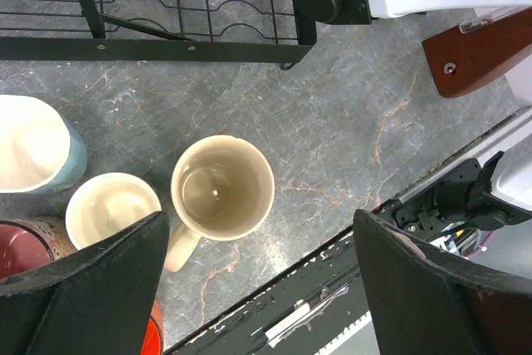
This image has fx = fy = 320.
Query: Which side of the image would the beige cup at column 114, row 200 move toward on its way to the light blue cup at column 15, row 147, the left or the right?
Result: left
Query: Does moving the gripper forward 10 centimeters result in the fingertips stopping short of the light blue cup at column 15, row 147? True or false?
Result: true
